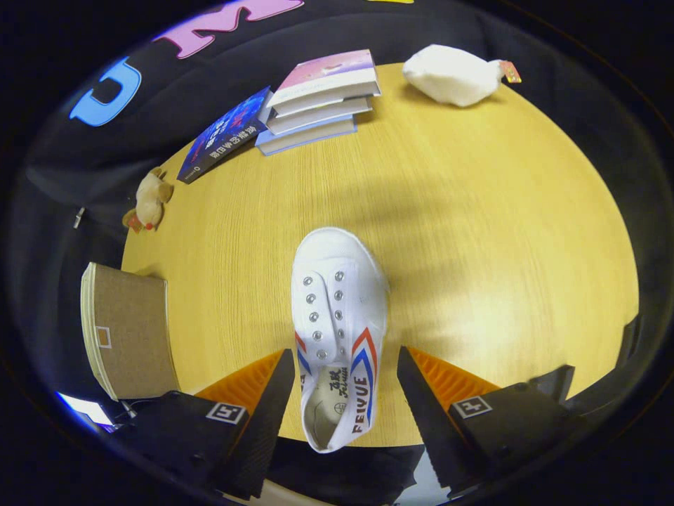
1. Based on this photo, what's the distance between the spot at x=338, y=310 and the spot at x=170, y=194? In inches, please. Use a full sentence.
A straight line from the spot at x=338, y=310 to the spot at x=170, y=194 would be 21.8 inches long.
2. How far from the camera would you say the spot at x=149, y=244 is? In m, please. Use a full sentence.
The camera sees the spot at x=149, y=244 at a depth of 0.439 metres.
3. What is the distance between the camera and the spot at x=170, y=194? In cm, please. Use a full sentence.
The spot at x=170, y=194 is at a depth of 45.6 centimetres.
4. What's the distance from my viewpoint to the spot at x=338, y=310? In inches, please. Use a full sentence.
The camera sees the spot at x=338, y=310 at a depth of 7.3 inches.
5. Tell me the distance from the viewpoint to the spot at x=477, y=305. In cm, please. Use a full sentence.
The distance from the camera to the spot at x=477, y=305 is 18.6 centimetres.
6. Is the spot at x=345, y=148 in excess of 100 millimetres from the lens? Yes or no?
Yes
